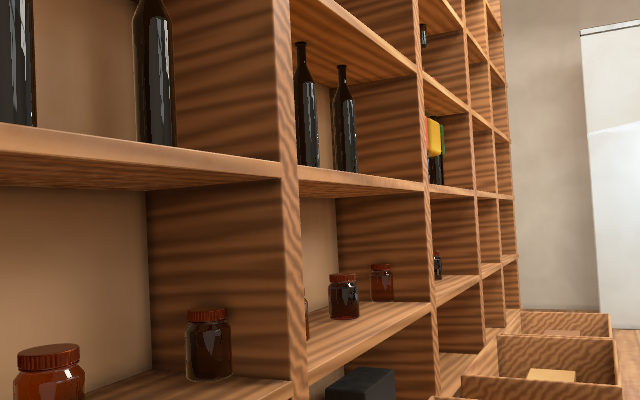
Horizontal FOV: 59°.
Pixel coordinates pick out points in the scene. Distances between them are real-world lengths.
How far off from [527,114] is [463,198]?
2.581 metres

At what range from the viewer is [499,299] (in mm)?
3219

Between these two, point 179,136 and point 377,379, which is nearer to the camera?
point 179,136

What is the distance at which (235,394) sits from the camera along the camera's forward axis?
0.959 m

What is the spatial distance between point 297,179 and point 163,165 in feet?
1.233

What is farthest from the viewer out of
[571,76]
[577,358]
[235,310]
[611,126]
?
[571,76]

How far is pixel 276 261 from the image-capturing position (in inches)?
40.92

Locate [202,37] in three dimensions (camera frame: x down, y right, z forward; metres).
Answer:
(-0.324, -0.234, 1.122)

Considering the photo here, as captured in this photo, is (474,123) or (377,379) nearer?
(377,379)

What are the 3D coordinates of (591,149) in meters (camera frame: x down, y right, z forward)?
(-0.352, 1.892, 3.925)

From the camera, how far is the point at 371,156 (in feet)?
6.477

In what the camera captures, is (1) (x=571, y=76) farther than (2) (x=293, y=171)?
Yes

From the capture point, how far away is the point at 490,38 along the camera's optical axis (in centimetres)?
392.2

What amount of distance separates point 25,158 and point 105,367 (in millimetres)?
585

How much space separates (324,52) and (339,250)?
0.733 metres

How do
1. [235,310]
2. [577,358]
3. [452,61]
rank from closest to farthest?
[235,310], [577,358], [452,61]

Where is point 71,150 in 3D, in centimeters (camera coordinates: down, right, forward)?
(-5.5, -27.6, 62.6)

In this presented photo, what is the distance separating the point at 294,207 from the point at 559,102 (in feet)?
14.170

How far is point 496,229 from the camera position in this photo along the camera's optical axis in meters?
3.231

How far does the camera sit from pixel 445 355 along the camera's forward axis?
2650mm

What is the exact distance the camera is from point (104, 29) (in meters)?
1.112

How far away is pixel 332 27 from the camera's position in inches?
55.46

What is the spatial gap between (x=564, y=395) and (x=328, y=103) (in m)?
1.257
